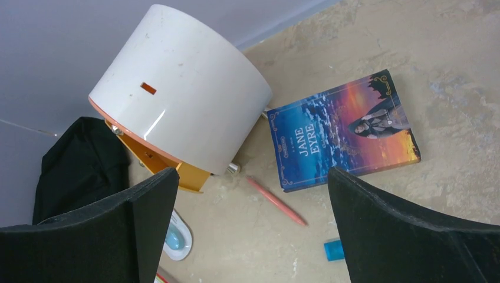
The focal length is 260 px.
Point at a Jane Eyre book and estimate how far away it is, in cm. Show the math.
Location: (345, 133)
Endpoints: (274, 146), (405, 115)
Size in pixels = sqrt((405 - 274)^2 + (146 - 115)^2) = 135 px
Physical size: about 20.7 cm
Distance from the camera = focal length * physical size / size in pixels = 260 * 20.7 / 135 = 39.9 cm
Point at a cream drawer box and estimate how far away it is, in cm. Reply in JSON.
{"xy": [183, 88], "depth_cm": 32.1}
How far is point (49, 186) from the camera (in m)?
0.73
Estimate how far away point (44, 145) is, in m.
0.84
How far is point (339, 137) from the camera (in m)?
0.41
